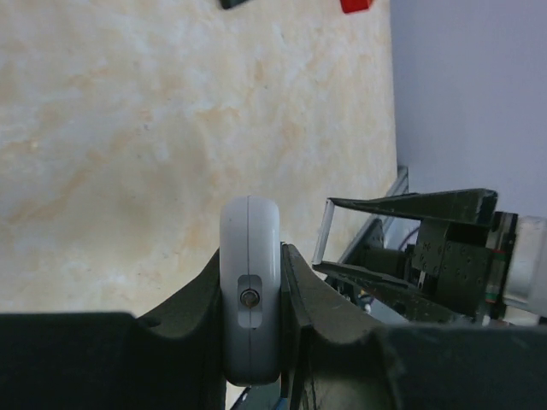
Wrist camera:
<question>Okay, how far behind pixel (x=92, y=120) does pixel (x=366, y=254) sit?</question>
<answer>376 millimeters</answer>
<question>Need the camera-distance difference: pixel (x=267, y=47) minus pixel (x=124, y=212).</question>
<answer>115 millimeters</answer>
<question>I need the actual distance from pixel (x=320, y=217) to pixel (x=336, y=231), not the on-screen one.</question>
<answer>59 millimeters</answer>
<question>Distance of pixel (x=233, y=104) from the lens?</question>
<answer>306 millimeters</answer>
<question>Tell me how far into the scene pixel (x=336, y=231) sits, measured from the camera.</question>
<answer>517 millimeters</answer>
<question>How far from the camera would you say pixel (x=320, y=217) is?</question>
<answer>469 millimeters</answer>
<question>Find the distance between pixel (x=92, y=120) and pixel (x=267, y=47).</question>
<answer>194 millimeters</answer>
<question>Tell me the distance between pixel (x=124, y=212) and pixel (x=366, y=254).</question>
<answer>431 millimeters</answer>
